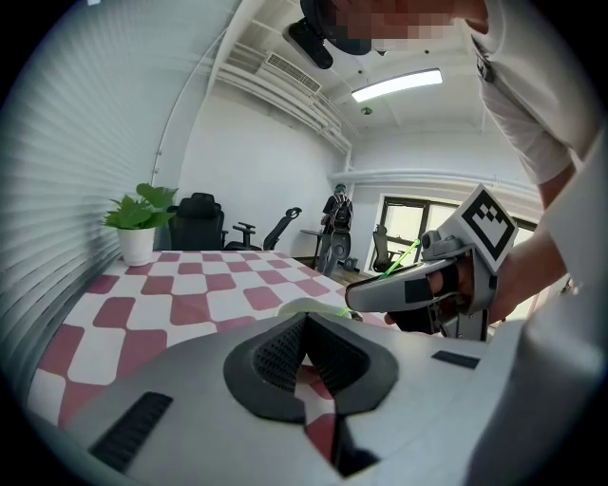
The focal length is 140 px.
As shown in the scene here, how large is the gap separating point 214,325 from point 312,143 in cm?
326.7

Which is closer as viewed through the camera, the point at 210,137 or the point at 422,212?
the point at 210,137

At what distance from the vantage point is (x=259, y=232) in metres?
2.334

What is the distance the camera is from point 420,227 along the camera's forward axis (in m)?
2.354

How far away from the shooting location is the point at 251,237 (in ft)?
7.401

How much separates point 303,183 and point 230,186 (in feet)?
4.563

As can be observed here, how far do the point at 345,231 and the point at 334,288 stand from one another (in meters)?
1.820

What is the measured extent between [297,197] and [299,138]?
46.95 inches

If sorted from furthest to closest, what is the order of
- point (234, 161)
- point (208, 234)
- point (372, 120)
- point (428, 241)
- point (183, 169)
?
point (372, 120)
point (234, 161)
point (183, 169)
point (208, 234)
point (428, 241)

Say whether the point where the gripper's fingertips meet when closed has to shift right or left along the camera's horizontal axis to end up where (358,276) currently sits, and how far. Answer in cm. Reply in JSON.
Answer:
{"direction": "right", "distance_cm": 106.0}

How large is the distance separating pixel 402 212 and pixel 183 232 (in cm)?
347.8

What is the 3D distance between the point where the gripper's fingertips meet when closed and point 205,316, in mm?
199

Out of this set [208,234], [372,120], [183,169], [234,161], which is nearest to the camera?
[208,234]

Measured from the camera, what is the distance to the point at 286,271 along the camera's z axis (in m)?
0.451

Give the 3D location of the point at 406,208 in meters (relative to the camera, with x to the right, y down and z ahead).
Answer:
(2.040, -0.695, 2.585)

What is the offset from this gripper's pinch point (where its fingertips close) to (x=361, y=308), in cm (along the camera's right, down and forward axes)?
(4.3, 1.0, 1.4)

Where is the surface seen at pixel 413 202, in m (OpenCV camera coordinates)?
(2.131, -0.789, 2.439)

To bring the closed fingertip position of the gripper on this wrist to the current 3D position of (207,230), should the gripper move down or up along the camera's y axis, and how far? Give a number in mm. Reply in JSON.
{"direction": "up", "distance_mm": 155}

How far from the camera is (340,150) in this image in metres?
2.893

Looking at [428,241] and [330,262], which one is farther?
[330,262]

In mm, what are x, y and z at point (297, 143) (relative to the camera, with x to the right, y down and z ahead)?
(-184, -1876, 2418)

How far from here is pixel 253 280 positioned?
0.342m

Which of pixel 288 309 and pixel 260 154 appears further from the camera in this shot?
pixel 260 154

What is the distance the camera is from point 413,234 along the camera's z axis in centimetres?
247.8

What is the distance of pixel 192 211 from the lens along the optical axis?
99.8 cm

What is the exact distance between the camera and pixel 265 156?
209.0 centimetres

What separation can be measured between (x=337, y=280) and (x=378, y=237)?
104.9 cm
